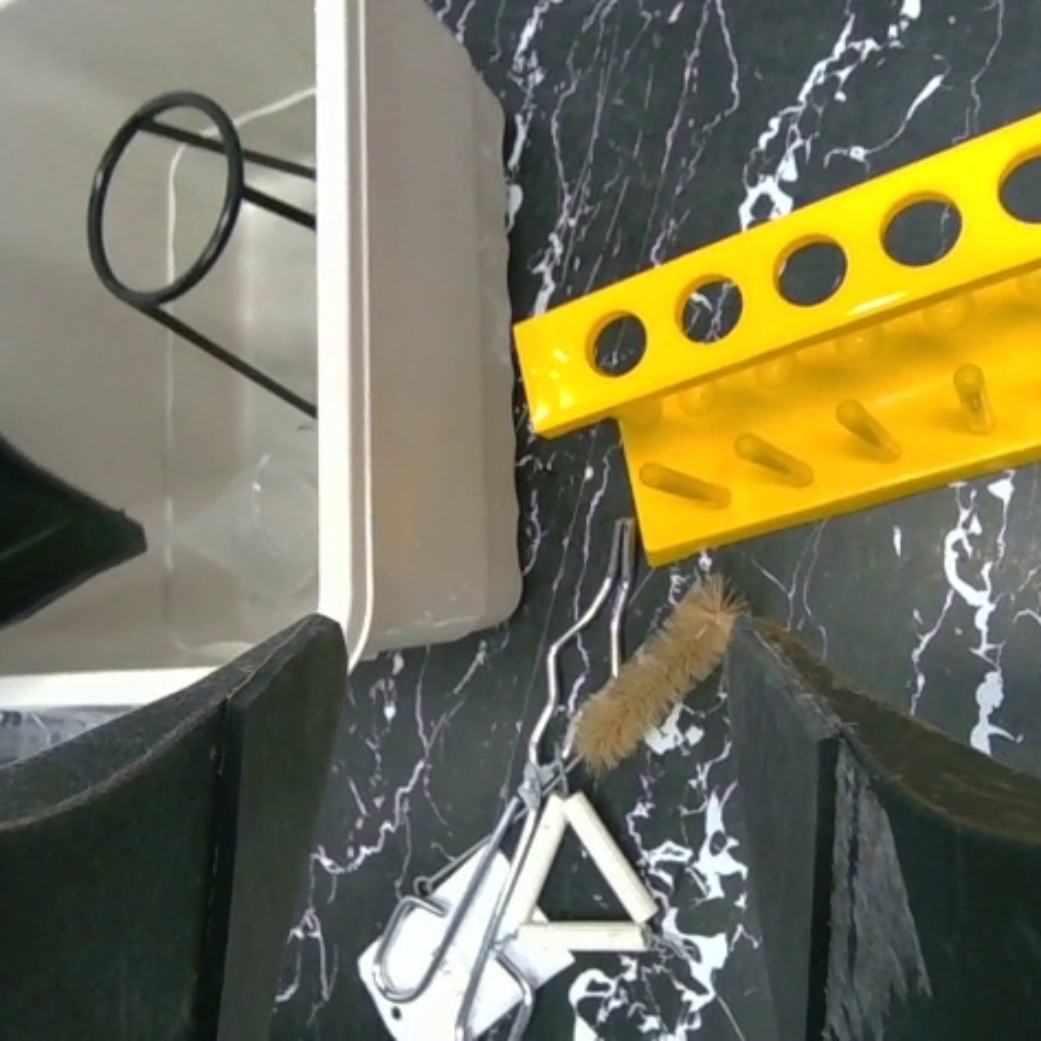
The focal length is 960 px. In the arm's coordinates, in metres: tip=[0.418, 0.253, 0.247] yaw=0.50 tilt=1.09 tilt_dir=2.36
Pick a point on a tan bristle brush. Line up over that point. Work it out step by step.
Tan bristle brush: pixel (670, 666)
Where the gripper would land: (847, 650)
Error right in the image ≈ -0.062 m
Error up in the image ≈ -0.005 m
Image right, in the arm's axes = (cos(yaw), sin(yaw)) = (cos(0.50), sin(0.50)) = (0.878, 0.479)
Image up, in the arm's axes = (-sin(yaw), cos(yaw)) = (-0.479, 0.878)
Move = error right × image right + error up × image up = -0.062 × (0.878, 0.479) + (-0.005) × (-0.479, 0.878) = (-0.052, -0.034) m
Target = tip + move = (0.418, 0.253) + (-0.052, -0.034) = (0.366, 0.219) m
Distance to move = √((-0.052)² + (-0.034)²) = 0.062 m
Lined up before the move (within 0.02 m)? 0.062 ≥ 0.02, so no
